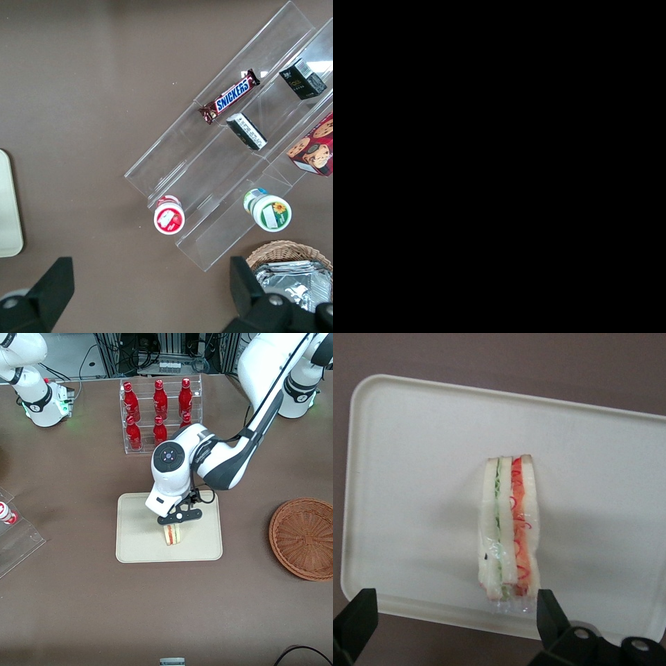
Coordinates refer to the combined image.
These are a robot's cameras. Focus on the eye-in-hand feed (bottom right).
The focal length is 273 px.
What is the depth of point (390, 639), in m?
0.339
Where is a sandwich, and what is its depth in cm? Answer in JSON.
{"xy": [508, 532], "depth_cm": 23.9}
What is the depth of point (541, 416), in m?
0.273
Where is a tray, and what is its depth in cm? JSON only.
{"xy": [408, 474], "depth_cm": 29.5}
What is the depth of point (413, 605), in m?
0.324
